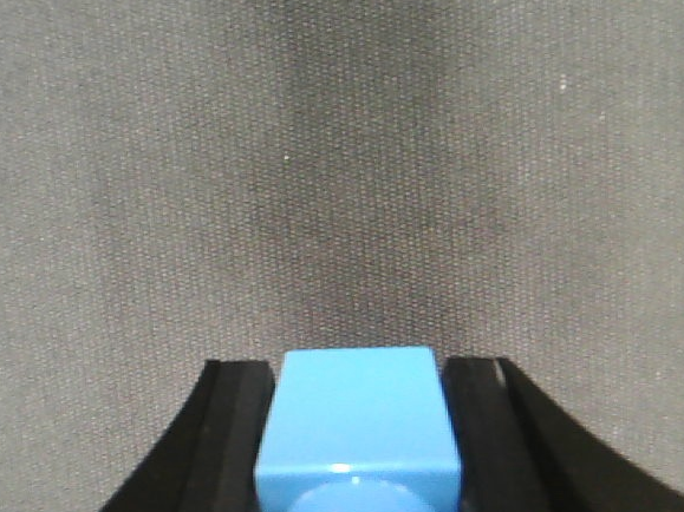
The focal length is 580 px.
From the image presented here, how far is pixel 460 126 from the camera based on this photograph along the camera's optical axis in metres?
0.183

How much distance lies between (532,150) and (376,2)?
0.067m

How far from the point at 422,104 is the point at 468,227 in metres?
0.042

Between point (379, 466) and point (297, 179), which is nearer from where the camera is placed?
point (379, 466)

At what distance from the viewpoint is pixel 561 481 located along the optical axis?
7.3 cm

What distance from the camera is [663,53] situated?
177 millimetres

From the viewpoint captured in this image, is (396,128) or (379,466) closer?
(379,466)

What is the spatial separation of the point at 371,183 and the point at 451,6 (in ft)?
0.194

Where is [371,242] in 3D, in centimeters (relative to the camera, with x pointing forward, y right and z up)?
(18.9, 1.0, 0.4)

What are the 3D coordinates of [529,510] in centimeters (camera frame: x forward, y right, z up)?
(7.3, 2.3, -3.1)

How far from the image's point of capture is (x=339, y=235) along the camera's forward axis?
0.190 m

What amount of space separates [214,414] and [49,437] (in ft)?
0.464

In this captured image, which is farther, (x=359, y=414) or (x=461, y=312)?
(x=461, y=312)

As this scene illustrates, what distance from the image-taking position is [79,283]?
19.8 centimetres

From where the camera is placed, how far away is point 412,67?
0.182 m

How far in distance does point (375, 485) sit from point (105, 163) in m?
0.152

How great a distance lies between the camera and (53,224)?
19.7cm

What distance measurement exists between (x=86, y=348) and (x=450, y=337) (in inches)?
4.77

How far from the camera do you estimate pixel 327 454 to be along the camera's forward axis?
8.2 cm

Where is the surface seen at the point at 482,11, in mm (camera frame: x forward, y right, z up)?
(178, 43, 75)

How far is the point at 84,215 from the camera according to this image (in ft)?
0.641
